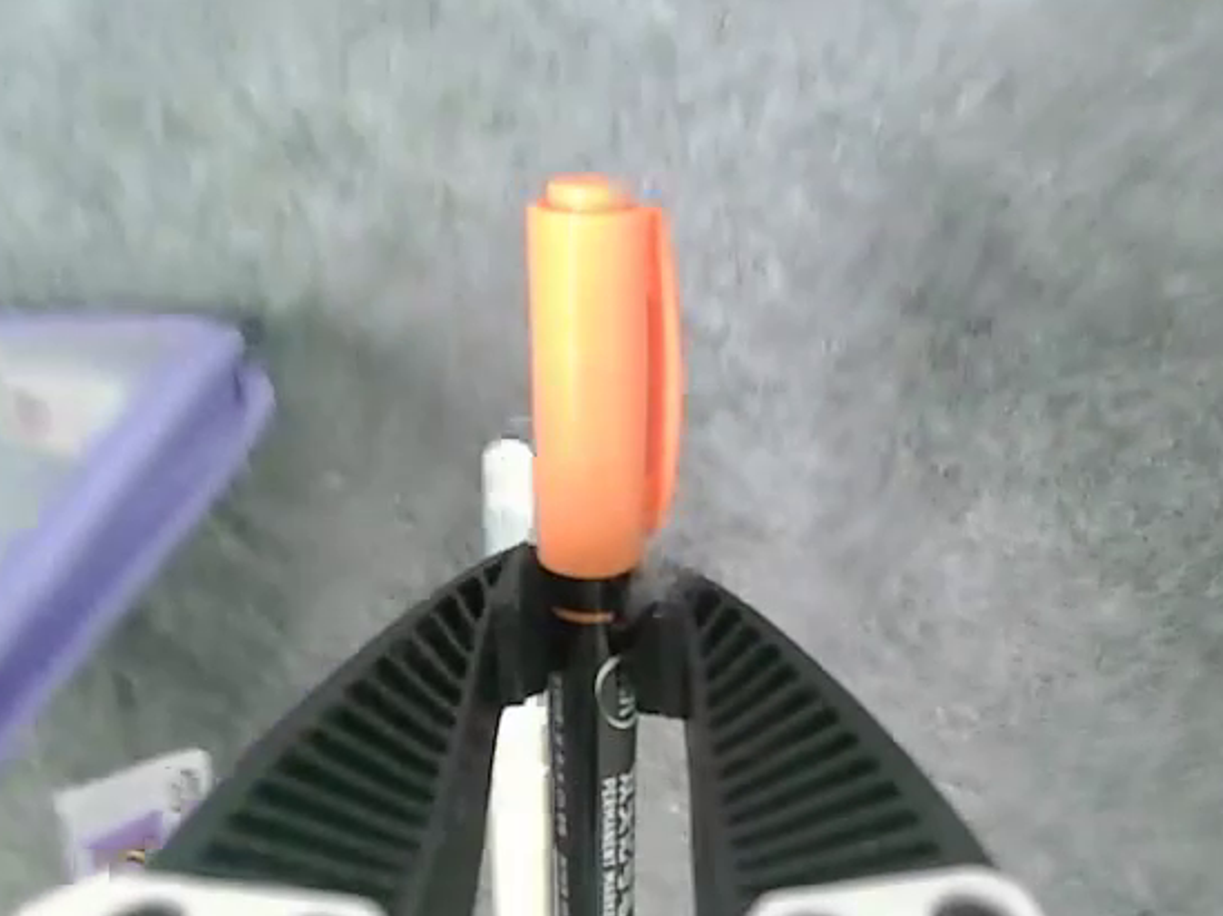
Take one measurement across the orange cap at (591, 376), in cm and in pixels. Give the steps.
Real span ≈ 1.9 cm
Opposite edges: (531, 378), (680, 374)
Span in pixels = sqrt((680 - 531)^2 + (378 - 374)^2) = 149 px
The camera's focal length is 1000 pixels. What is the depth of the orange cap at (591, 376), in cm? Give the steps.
Distance from the camera = focal length * real span / span in pixels = 1000 * 1.9 / 149 = 12.8 cm
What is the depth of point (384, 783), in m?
0.091
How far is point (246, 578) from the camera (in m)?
0.250
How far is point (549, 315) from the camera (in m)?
0.122
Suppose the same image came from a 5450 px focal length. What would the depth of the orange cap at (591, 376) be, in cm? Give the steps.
Distance from the camera = focal length * real span / span in pixels = 5450 * 1.9 / 149 = 69.5 cm
